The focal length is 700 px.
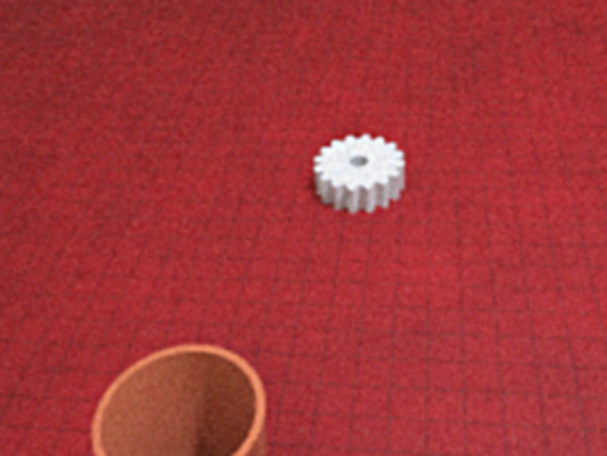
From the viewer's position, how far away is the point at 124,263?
0.445 m

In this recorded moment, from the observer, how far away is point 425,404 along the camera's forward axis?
0.345m

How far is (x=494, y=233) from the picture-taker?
0.431m

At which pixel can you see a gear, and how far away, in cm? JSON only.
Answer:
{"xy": [359, 174], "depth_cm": 45.7}

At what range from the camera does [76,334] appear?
404 millimetres

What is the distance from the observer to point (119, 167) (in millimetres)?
526

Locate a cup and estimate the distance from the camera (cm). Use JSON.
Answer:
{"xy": [183, 441], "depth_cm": 31.4}
